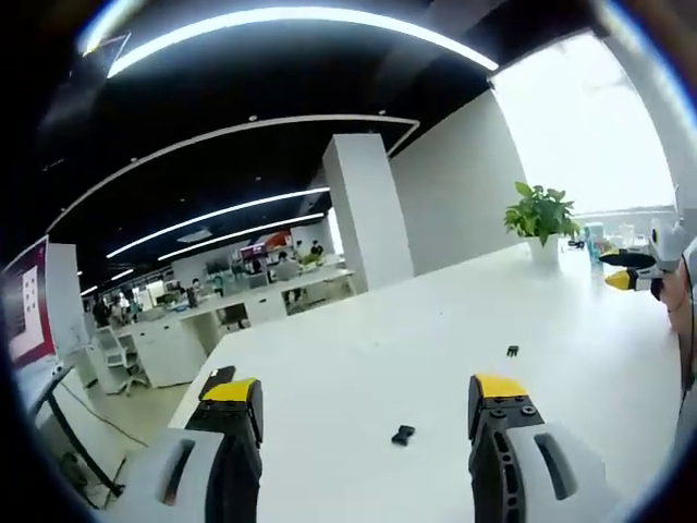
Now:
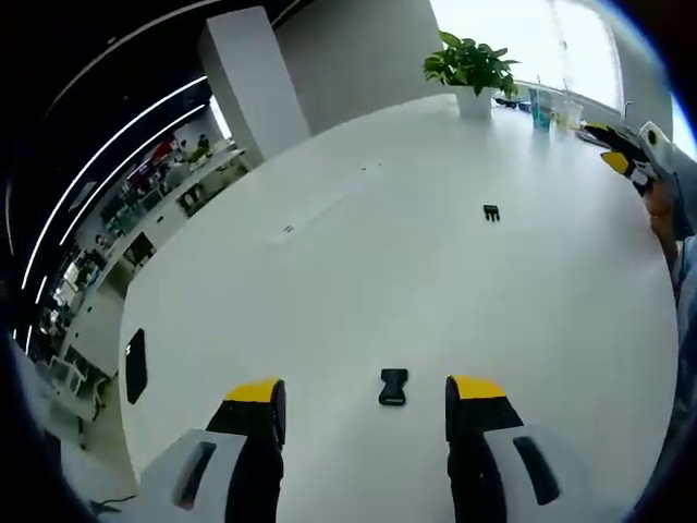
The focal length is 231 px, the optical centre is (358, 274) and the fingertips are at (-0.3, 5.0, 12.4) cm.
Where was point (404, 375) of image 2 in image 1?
[412, 430]
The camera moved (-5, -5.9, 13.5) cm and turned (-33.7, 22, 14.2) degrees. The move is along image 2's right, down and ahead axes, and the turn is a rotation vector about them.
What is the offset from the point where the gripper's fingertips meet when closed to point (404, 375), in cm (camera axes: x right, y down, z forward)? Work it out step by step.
Match in image 1: (412, 430)
Lens distortion: too large to triangulate
Depth by eye ~ 16.1 cm
Right of the camera ~ 3.5 cm
Down from the camera ~ 7.7 cm
Offset = (right, down, depth) - fingertips = (3.5, 7.7, 16.1) - (-0.3, 5.0, 12.4) = (3.8, 2.7, 3.7) cm
Would the fingertips close on that exact spot? no
